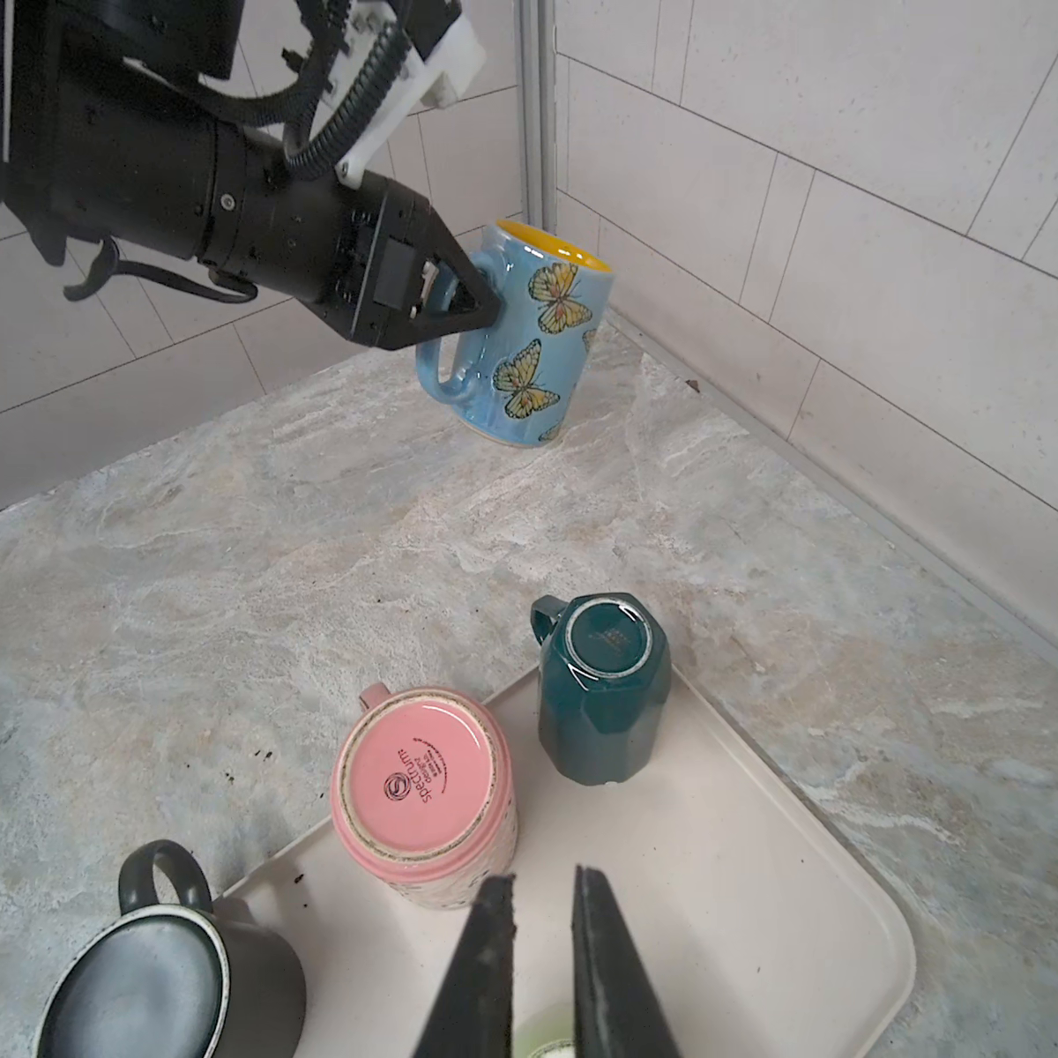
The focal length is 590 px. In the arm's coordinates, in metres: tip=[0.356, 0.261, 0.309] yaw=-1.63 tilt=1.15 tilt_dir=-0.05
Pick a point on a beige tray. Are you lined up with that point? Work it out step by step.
Beige tray: pixel (774, 942)
Spot straight below the gripper: (541, 1032)
Offset right in the image ≈ 0.133 m
Offset up in the image ≈ 0.038 m
Image right, in the arm's axes = (cos(yaw), sin(yaw)) = (cos(-1.63), sin(-1.63)) = (-0.059, -0.998)
Image up, in the arm's axes = (-sin(yaw), cos(yaw)) = (0.998, -0.059)
Move = offset right × image right + offset up × image up = 0.133 × (-0.059, -0.998) + 0.038 × (0.998, -0.059) = (0.030, -0.135) m
Goal = tip + move = (0.356, 0.261) + (0.030, -0.135) = (0.386, 0.126) m
Length of the move = √(0.030² + (-0.135)²) = 0.138 m
Lined up (within 0.02 m)? 0.138 ≥ 0.02, so no
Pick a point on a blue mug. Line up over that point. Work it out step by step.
Blue mug: pixel (515, 376)
Spot straight below the gripper: (541, 1032)
Offset right in the image ≈ -0.015 m
Offset up in the image ≈ 0.300 m
Image right, in the arm's axes = (cos(yaw), sin(yaw)) = (cos(-1.63), sin(-1.63)) = (-0.059, -0.998)
Image up, in the arm's axes = (-sin(yaw), cos(yaw)) = (0.998, -0.059)
Move = offset right × image right + offset up × image up = -0.015 × (-0.059, -0.998) + 0.300 × (0.998, -0.059) = (0.300, -0.003) m
Goal = tip + move = (0.356, 0.261) + (0.300, -0.003) = (0.656, 0.258) m
Length of the move = √(0.300² + (-0.003)²) = 0.300 m
Already lined up (within 0.02 m)? 0.300 ≥ 0.02, so no
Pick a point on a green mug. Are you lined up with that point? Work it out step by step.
Green mug: pixel (598, 633)
Spot straight below the gripper: (541, 1032)
Offset right in the image ≈ 0.032 m
Offset up in the image ≈ 0.158 m
Image right, in the arm's axes = (cos(yaw), sin(yaw)) = (cos(-1.63), sin(-1.63)) = (-0.059, -0.998)
Image up, in the arm's axes = (-sin(yaw), cos(yaw)) = (0.998, -0.059)
Move = offset right × image right + offset up × image up = 0.032 × (-0.059, -0.998) + 0.158 × (0.998, -0.059) = (0.156, -0.041) m
Goal = tip + move = (0.356, 0.261) + (0.156, -0.041) = (0.512, 0.220) m
Length of the move = √(0.156² + (-0.041)²) = 0.161 m
Lined up (within 0.02 m)? 0.161 ≥ 0.02, so no
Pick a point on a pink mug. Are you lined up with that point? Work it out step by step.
Pink mug: pixel (421, 780)
Spot straight below the gripper: (541, 1032)
Offset right in the image ≈ -0.056 m
Offset up in the image ≈ 0.086 m
Image right, in the arm's axes = (cos(yaw), sin(yaw)) = (cos(-1.63), sin(-1.63)) = (-0.059, -0.998)
Image up, in the arm's axes = (-sin(yaw), cos(yaw)) = (0.998, -0.059)
Move = offset right × image right + offset up × image up = -0.056 × (-0.059, -0.998) + 0.086 × (0.998, -0.059) = (0.089, 0.051) m
Goal = tip + move = (0.356, 0.261) + (0.089, 0.051) = (0.445, 0.312) m
Length of the move = √(0.089² + 0.051²) = 0.103 m
Lined up (within 0.02 m)? 0.103 ≥ 0.02, so no
